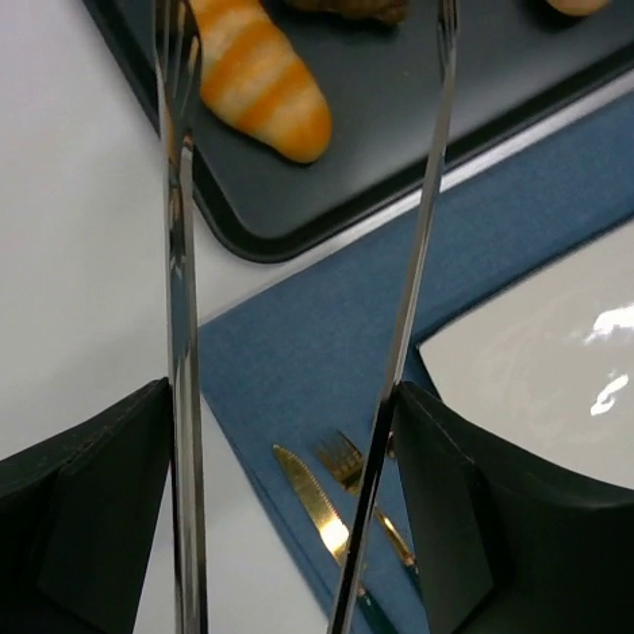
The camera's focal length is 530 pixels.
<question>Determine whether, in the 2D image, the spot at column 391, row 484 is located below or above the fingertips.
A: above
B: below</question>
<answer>B: below</answer>
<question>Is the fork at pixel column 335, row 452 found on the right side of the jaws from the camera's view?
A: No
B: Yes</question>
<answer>B: Yes</answer>
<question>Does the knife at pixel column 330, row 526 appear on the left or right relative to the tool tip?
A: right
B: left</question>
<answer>A: right</answer>
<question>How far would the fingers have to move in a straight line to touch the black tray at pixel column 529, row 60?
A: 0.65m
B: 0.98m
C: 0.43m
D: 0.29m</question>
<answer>D: 0.29m</answer>
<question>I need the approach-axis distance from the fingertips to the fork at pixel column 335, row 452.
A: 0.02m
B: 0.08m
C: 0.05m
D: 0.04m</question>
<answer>B: 0.08m</answer>
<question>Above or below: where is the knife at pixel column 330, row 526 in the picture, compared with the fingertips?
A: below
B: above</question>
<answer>A: below</answer>
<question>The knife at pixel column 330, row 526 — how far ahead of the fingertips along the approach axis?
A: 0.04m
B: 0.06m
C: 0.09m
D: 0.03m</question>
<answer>A: 0.04m</answer>
